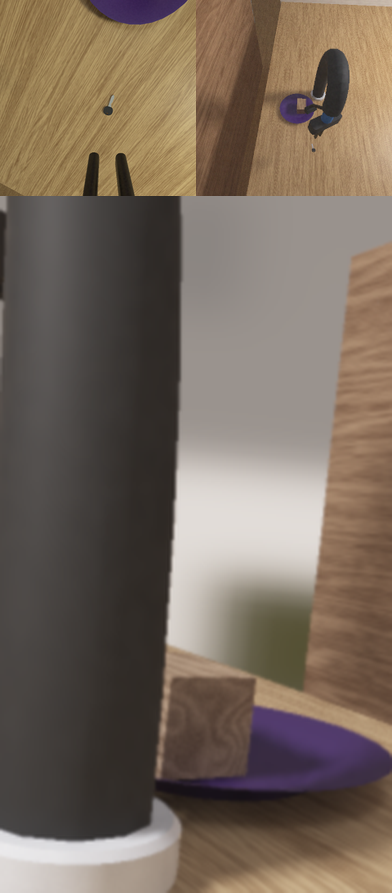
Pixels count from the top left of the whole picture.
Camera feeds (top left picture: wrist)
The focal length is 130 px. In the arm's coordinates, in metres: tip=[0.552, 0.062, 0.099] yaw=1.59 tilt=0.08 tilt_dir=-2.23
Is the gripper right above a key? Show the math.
Key: at (109, 107)
Where the gripper would land: (110, 107)
Offset right in the image ~ -0.002 m
Offset up in the image ~ 0.000 m
Image right, in the arm's axes = (cos(yaw), sin(yaw)) = (cos(1.59), sin(1.59)) = (-0.019, 1.000)
Image up, in the arm's axes = (-sin(yaw), cos(yaw)) = (-1.000, -0.019)
Move = offset right * image right + offset up * image up = -0.002 * (-0.019, 1.000) + 0.000 * (-1.000, -0.019) = (0.000, -0.002) m
New position = tip + move = (0.552, 0.062) + (0.000, -0.002) = (0.552, 0.060) m
Length of the move = sqrt(0.000**2 + (-0.002)**2) = 0.002 m
Lined up (within 0.02 m)? 0.002 < 0.02, so yes
